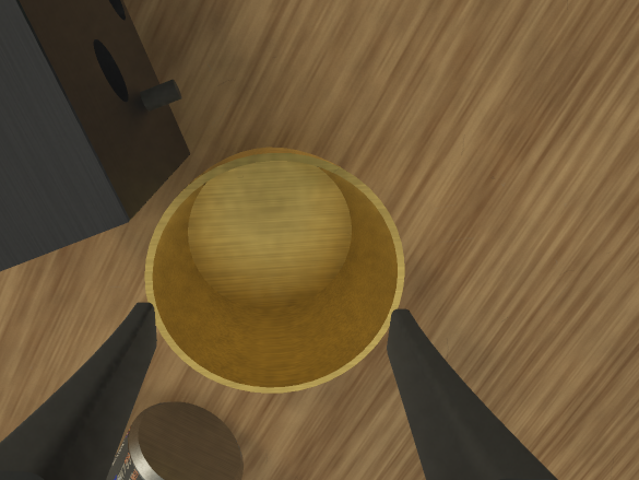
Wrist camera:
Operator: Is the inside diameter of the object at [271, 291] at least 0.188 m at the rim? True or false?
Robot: False.
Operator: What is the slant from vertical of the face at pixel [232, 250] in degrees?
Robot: 90 deg.
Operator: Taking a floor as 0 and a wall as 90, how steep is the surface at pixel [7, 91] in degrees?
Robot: 0 deg.
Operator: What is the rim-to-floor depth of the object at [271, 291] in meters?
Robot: 0.070 m.
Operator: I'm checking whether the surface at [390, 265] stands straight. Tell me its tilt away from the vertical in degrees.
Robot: 3 deg.
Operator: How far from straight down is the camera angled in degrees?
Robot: 21 deg.
